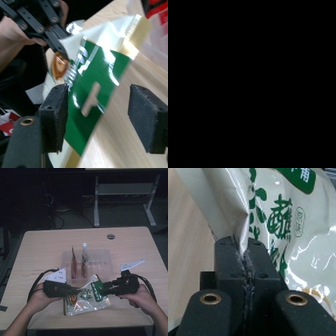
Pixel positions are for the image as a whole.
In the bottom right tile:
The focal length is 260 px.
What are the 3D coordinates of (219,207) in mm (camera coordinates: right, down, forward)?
(-15, -20, 111)

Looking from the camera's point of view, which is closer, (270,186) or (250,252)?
(250,252)

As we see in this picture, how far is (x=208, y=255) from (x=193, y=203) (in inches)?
2.72

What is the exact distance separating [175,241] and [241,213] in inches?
6.26

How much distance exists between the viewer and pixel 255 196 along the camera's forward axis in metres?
0.116

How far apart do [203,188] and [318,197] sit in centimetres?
8.0

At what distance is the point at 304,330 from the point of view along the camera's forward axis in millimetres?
63

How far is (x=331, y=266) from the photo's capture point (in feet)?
0.489

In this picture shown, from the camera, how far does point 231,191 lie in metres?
0.098

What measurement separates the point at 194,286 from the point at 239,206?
0.138m

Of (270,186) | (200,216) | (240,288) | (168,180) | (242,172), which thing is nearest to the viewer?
(240,288)

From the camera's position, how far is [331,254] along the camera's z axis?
0.153 meters

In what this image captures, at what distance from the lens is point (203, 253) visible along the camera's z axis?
0.242m

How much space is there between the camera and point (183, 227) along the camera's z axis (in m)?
0.255

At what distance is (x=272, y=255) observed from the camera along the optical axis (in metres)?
0.124

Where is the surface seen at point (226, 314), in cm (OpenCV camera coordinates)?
(-0.7, 1.6, 6.6)

